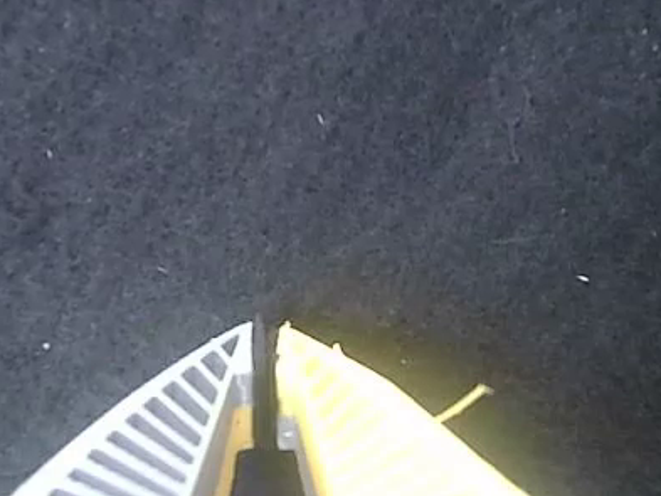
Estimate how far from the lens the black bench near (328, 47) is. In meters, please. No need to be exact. 0.13 m or so.
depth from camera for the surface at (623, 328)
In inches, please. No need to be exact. Its depth is about 5 in.
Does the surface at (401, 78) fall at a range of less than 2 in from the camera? no
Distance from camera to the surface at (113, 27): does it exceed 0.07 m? yes
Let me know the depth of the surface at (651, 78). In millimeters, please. Depth: 125 mm.
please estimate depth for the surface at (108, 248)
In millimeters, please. The camera is 128 mm from the surface at (108, 248).
